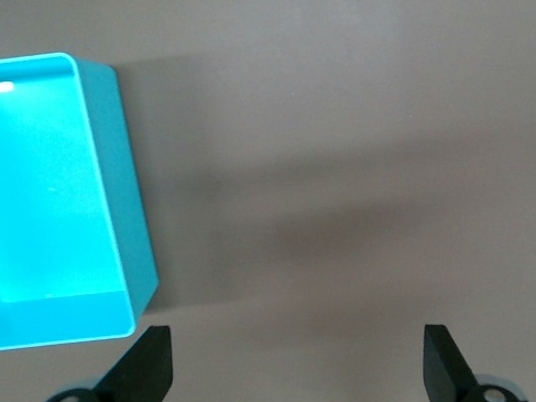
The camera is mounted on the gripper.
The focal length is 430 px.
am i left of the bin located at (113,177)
No
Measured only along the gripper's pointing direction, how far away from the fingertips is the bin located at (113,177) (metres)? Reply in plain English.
Looking down the gripper's axis, the fingertips are behind the bin located at (113,177) by 0.319 m.
